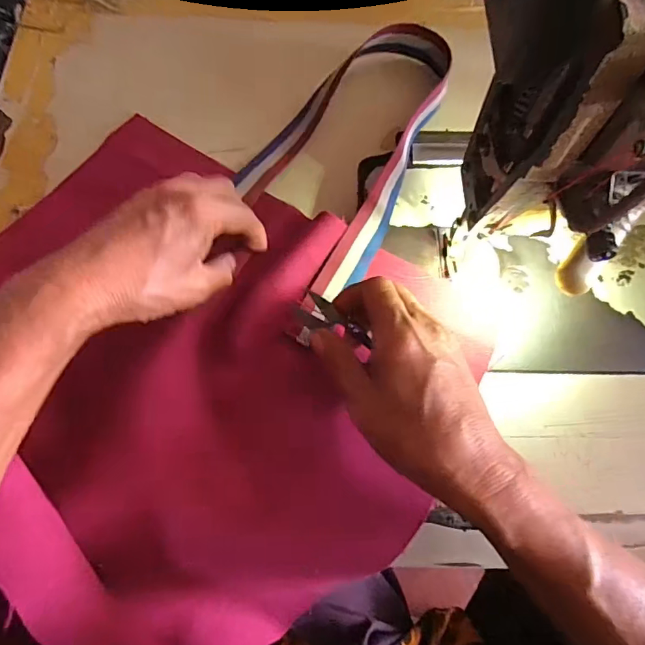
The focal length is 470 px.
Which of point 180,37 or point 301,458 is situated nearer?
point 301,458

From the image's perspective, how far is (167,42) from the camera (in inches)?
16.96

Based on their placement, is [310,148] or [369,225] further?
[310,148]

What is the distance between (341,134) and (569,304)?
0.758 feet

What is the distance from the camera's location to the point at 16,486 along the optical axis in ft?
0.857

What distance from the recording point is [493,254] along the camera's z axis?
1.189 ft

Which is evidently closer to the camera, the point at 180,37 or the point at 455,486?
the point at 455,486

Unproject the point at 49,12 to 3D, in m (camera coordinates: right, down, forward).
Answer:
(-0.257, -0.293, 0.444)

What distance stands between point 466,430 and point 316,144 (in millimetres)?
281

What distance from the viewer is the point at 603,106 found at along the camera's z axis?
0.566ft

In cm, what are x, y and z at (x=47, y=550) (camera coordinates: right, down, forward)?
(-15.8, 13.1, 27.1)

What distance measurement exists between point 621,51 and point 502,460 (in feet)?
0.571

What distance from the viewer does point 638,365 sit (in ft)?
1.112

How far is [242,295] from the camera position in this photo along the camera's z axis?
332 millimetres

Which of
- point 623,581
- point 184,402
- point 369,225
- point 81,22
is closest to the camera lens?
point 623,581

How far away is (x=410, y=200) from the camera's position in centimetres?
37.8

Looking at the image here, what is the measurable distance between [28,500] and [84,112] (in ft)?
1.003

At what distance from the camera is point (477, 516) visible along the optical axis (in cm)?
22.1

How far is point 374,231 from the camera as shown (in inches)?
13.89

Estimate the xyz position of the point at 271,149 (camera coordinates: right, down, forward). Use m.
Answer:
(-0.043, -0.144, 0.392)

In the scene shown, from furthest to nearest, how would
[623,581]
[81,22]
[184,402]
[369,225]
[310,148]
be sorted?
1. [81,22]
2. [310,148]
3. [369,225]
4. [184,402]
5. [623,581]

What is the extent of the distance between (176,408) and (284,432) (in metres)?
0.072

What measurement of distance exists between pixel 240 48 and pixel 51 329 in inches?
14.21
